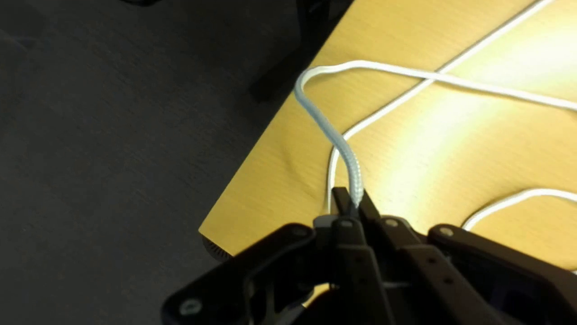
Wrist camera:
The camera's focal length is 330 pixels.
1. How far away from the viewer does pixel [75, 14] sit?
approximately 138.6cm
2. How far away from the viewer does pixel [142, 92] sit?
approximately 138.2cm
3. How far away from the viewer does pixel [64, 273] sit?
approximately 146.9cm
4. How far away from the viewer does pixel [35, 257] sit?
approximately 147.6cm
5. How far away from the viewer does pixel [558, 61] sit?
approximately 29.6cm
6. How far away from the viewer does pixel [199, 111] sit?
approximately 136.7cm
